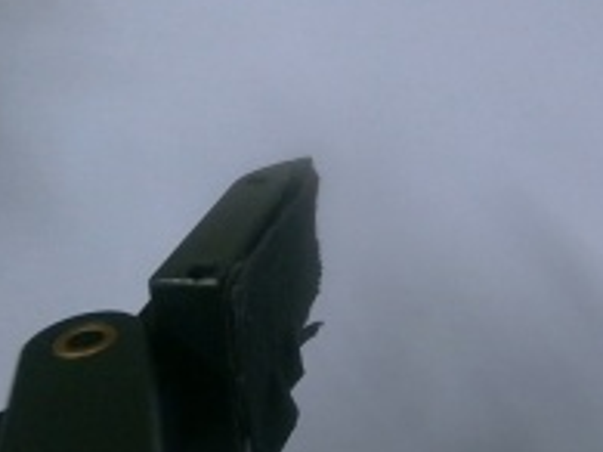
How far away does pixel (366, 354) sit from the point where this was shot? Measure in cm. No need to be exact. about 19 centimetres
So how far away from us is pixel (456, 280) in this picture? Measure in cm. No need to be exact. about 19 centimetres
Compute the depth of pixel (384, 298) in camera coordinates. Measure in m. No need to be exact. about 0.19 metres
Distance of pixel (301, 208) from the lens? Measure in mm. about 91 millimetres
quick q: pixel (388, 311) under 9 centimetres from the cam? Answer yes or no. no
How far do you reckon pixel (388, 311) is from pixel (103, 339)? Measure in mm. about 125 millimetres
